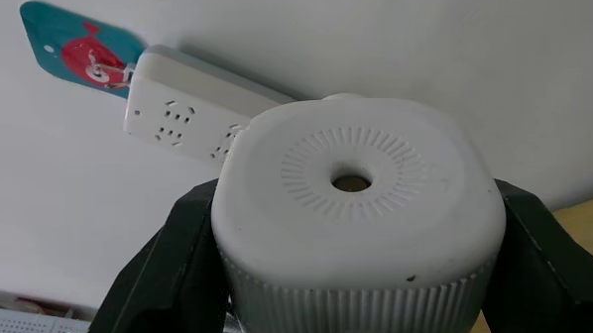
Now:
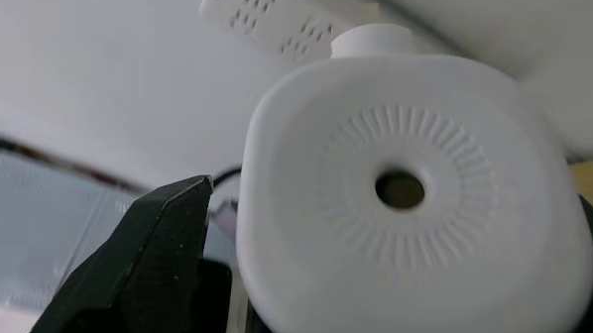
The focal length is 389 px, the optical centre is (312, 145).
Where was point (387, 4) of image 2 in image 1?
hidden
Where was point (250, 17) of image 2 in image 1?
[174, 130]
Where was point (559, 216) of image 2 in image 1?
moved
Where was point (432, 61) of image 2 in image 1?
moved
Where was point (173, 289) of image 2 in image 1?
on the gripper
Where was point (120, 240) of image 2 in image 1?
on the gripper
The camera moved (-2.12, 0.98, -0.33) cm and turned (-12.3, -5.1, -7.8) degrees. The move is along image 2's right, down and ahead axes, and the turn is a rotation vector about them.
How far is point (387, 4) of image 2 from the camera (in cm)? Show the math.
Match in image 1: hidden, so can't triangulate
Depth by eye ≈ 24.6 cm
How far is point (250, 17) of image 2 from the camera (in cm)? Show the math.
Match in image 1: (174, 130)
Lens distortion: small
Without the rotation = (174, 130) rotated by (12.3, 5.1, 7.8) degrees = (217, 29)
Disparity in x = 217 − 250 = -33 px
Pixels from centre = 217 − 312 = -95 px
Depth = (focal length × move right − pixels from centre × move ahead) / disparity = (389 × (-2.12) − (-95) × (-0.33)) / (-33) = (-824.68 − 31.35) / (-33) = -856.03 / (-33) = 25.9 cm
